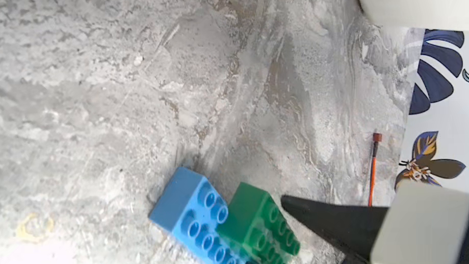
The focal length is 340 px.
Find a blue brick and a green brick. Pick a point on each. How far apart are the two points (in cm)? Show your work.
Blue brick: pixel (188, 212), depth ≈ 17.7 cm
Green brick: pixel (256, 231), depth ≈ 19.7 cm
Gap across the image ≈ 4.2 cm
Depth gap = 19.7 - 17.7 = 2.0 cm
Total distance = sqrt(gap across the image^2 + depth gap^2) = sqrt(4.2^2 + 2.0^2) = 4.7 cm
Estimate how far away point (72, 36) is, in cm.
13.5
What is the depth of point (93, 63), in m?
0.144
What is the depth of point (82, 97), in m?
0.142
